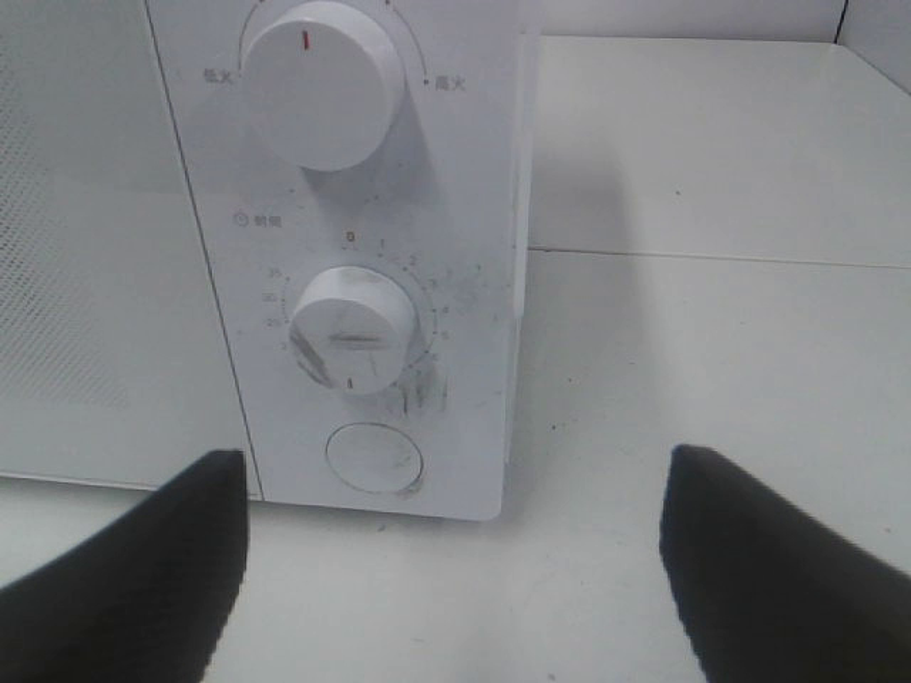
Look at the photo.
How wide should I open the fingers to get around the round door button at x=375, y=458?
Looks like 35 millimetres.
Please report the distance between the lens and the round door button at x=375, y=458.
Roughly 257 millimetres from the viewpoint.
